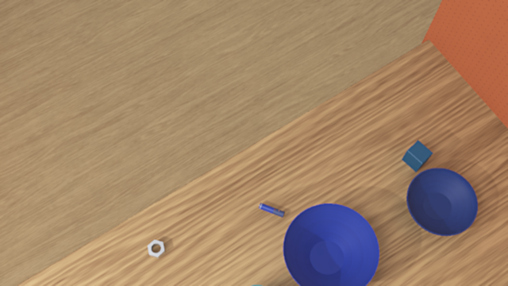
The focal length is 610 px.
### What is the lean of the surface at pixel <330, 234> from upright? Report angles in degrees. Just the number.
44

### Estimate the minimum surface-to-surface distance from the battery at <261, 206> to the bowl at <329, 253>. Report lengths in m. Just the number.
0.047

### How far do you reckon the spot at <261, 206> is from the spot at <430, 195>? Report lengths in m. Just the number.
0.293

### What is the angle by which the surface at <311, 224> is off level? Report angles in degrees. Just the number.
49

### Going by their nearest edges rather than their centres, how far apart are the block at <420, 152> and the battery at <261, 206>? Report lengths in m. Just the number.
0.230

